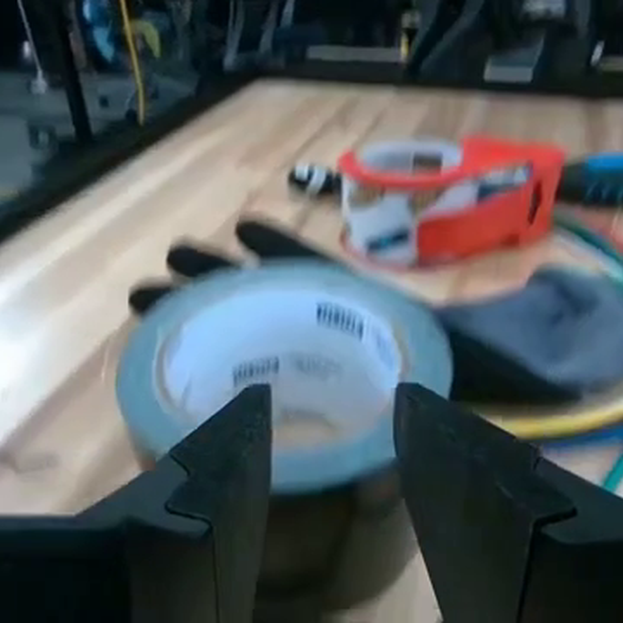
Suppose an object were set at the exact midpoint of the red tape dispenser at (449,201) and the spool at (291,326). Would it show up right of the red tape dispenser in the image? no
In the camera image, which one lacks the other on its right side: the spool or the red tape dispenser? the red tape dispenser
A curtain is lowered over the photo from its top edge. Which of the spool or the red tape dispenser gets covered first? the red tape dispenser
